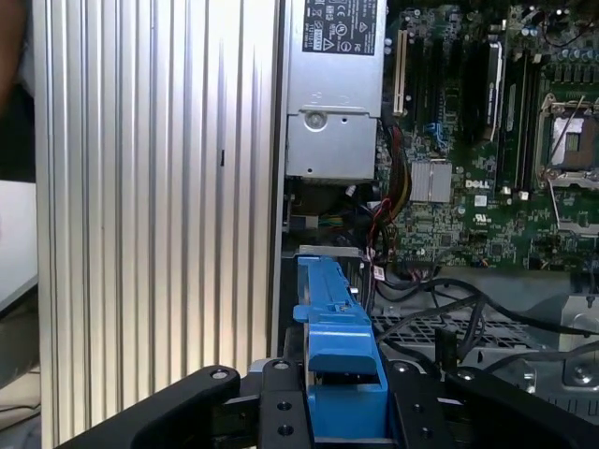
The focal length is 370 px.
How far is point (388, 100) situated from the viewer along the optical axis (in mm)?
394

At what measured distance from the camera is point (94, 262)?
44.2 centimetres

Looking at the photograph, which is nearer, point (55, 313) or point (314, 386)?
point (314, 386)

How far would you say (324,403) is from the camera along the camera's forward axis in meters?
0.095

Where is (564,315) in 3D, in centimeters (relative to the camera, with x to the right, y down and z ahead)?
(24.1, 8.1, 33.1)

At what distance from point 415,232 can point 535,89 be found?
200 mm

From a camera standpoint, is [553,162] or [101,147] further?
[101,147]

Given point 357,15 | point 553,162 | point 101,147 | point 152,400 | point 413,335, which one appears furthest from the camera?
point 101,147

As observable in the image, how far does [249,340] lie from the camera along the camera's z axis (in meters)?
0.451

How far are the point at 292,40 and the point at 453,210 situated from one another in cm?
25.9

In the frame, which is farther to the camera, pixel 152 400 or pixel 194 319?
pixel 194 319

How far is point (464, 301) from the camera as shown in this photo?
407mm

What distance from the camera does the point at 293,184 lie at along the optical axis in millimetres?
293

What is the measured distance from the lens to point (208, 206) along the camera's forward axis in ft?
1.437

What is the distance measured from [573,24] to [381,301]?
1.193 feet

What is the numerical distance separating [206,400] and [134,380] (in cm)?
43.2

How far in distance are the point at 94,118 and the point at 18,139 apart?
21.3 cm

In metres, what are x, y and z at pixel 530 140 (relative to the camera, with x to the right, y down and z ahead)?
(0.250, -0.094, 0.396)

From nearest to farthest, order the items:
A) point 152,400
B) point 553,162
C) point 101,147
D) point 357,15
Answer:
point 152,400 → point 357,15 → point 553,162 → point 101,147

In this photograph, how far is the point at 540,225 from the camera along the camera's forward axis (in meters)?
0.408

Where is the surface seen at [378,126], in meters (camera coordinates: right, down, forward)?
(0.056, -0.073, 0.267)

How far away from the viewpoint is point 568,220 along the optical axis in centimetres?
40.7

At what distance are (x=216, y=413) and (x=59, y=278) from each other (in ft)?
1.466
